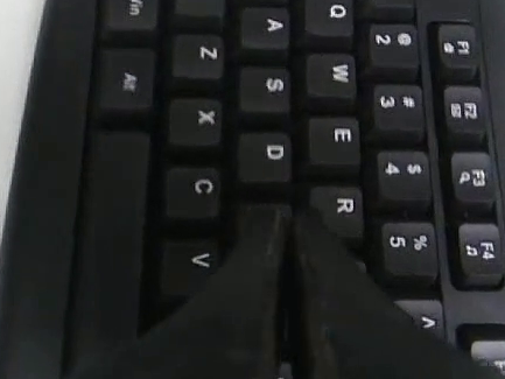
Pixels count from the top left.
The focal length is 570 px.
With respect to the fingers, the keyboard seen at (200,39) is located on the left.
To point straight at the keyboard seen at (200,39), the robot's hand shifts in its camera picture up.
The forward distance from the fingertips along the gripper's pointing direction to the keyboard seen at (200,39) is 62 millimetres.
